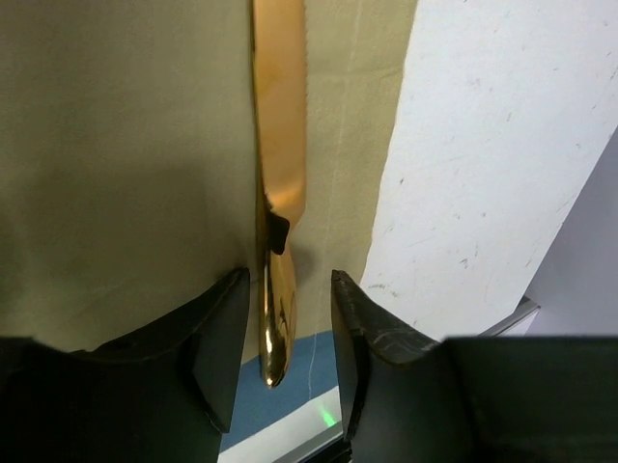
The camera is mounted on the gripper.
Q: Distance from camera: which is greater, point (x=282, y=412) or the knife @ (x=281, y=145)?
A: point (x=282, y=412)
Q: What's the camera depth reading for point (x=553, y=162)? [centimetres] Round it. Just the number.
A: 26
Q: For this image, determine the depth of point (x=555, y=269). [centimetres] Round it. Just the number.
A: 41
Q: Give the depth of point (x=450, y=19) relative to the camera. [centimetres] Round it. Just the number.
A: 14
